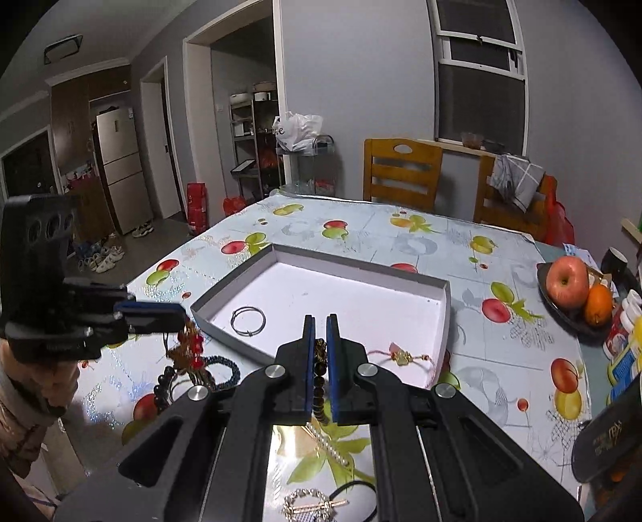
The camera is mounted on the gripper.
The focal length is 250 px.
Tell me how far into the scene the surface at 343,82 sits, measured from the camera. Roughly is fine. In camera coordinates, the surface at 343,82 has a depth of 112 centimeters.
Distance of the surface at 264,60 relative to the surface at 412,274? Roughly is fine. In the real scene, the surface at 412,274 and the surface at 264,60 are separated by 325 centimeters, point to point.
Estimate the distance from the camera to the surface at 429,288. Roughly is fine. The z-distance from the camera to the surface at 429,288 is 32 centimeters.
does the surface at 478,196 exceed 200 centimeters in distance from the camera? No.
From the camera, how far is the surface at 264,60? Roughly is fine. Looking through the camera, the surface at 264,60 is about 223 centimeters away.
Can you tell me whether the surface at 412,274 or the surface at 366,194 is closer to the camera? The nearer to the camera, of the surface at 412,274 and the surface at 366,194, is the surface at 412,274.
